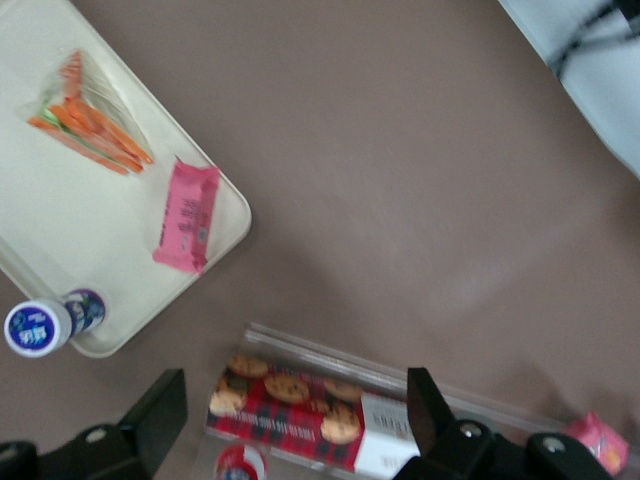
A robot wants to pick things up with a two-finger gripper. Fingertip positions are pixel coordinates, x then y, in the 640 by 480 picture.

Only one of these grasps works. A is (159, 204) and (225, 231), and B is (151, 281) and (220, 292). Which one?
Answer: A

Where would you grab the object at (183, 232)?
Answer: [[156, 215], [227, 224]]

